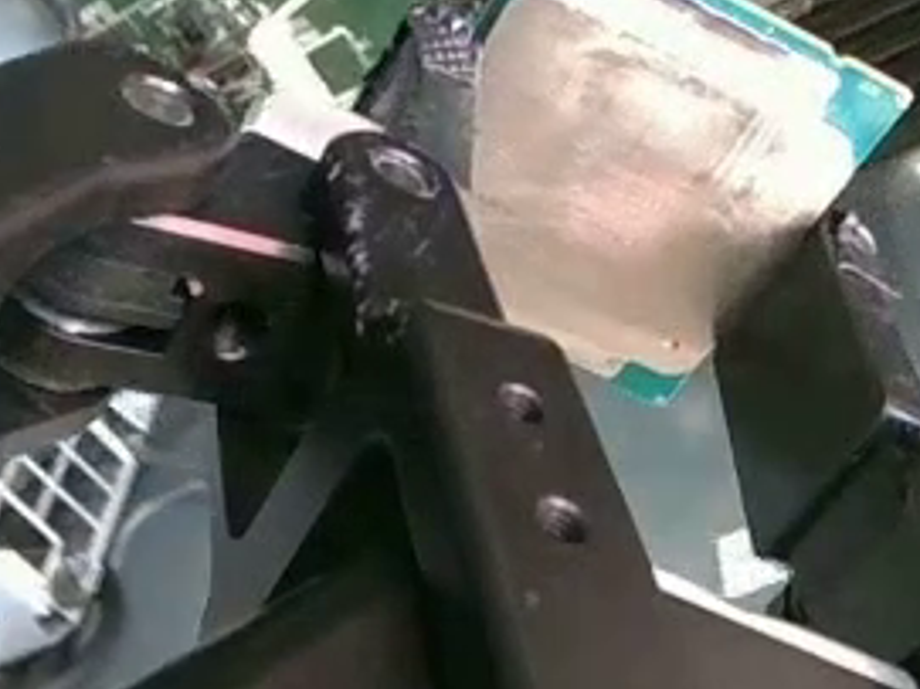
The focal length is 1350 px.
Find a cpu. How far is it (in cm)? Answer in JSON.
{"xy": [653, 195], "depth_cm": 14.7}
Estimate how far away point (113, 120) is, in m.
0.10
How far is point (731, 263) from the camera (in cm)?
15.2
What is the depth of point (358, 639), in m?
0.07
